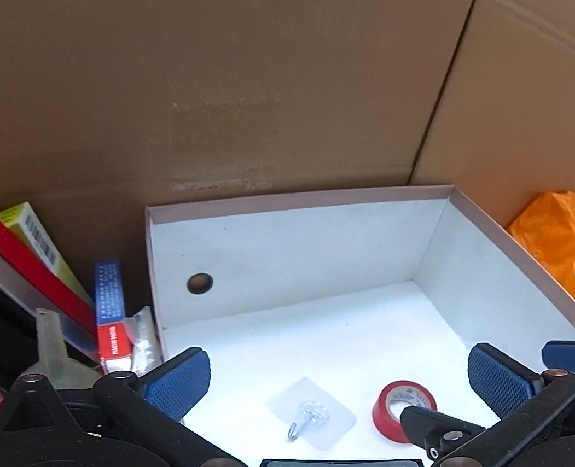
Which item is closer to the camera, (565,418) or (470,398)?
(565,418)

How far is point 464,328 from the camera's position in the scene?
345 millimetres

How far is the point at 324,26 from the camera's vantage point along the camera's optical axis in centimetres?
22.3

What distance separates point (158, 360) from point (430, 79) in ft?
0.849

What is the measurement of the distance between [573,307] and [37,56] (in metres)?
0.372

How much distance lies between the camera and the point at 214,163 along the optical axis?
0.257 m

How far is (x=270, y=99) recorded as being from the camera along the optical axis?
0.243 meters

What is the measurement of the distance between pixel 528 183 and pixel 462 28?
0.695 ft

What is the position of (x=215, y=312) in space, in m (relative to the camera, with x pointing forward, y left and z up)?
(0.335, 0.061, -0.065)

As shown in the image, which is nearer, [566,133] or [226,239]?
[226,239]

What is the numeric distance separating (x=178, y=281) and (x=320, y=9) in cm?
21.1

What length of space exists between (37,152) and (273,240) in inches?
7.12

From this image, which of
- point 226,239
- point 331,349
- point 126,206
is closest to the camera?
point 126,206

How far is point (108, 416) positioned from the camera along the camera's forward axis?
8.4 cm

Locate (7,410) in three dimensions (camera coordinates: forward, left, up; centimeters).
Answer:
(7.3, 6.8, -4.0)

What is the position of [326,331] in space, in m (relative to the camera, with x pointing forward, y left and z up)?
(0.346, -0.033, -0.085)

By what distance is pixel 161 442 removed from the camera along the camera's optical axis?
68 millimetres

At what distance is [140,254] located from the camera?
27.6 centimetres

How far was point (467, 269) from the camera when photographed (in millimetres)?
336

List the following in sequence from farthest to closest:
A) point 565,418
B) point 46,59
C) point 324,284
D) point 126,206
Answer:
point 324,284 → point 126,206 → point 46,59 → point 565,418

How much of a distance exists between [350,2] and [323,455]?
29.6cm

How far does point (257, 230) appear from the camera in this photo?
0.298 metres

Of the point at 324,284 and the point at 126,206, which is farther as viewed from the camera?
the point at 324,284
